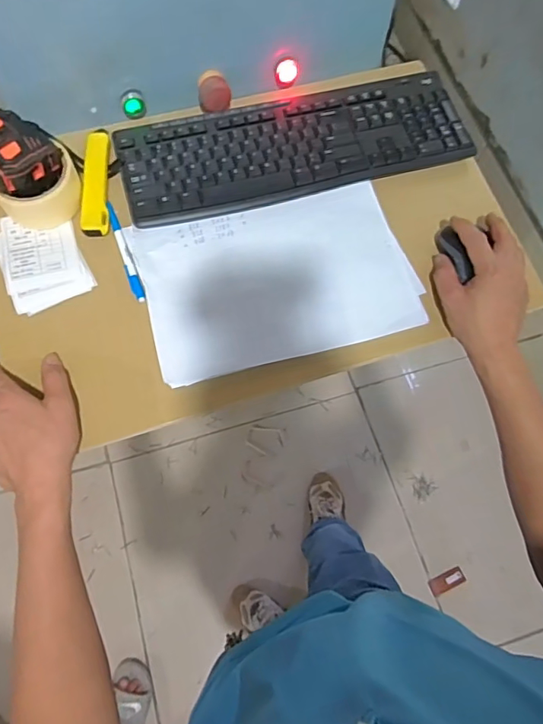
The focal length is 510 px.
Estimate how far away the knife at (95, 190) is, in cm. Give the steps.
Edges: (96, 131), (94, 237)
Real span across the view ≈ 12.4 cm
Apparent span = √((96 - 94)² + (237 - 131)²) = 106 px
Distance from the camera = focal length · real span / apparent span = 510 · 12.4 / 106 = 59.7 cm
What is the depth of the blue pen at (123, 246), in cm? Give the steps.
Edges: (107, 202), (143, 302)
Real span across the view ≈ 11.9 cm
Apparent span = √((143 - 107)² + (302 - 202)²) = 106 px
Distance from the camera = focal length · real span / apparent span = 510 · 11.9 / 106 = 57.3 cm
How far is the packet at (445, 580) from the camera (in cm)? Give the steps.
Edges: (430, 590), (463, 573)
Real span across the view ≈ 10.8 cm
Apparent span = √((463 - 430)² + (590 - 573)²) = 37 px
Distance from the camera = focal length · real span / apparent span = 510 · 10.8 / 37 = 148.9 cm
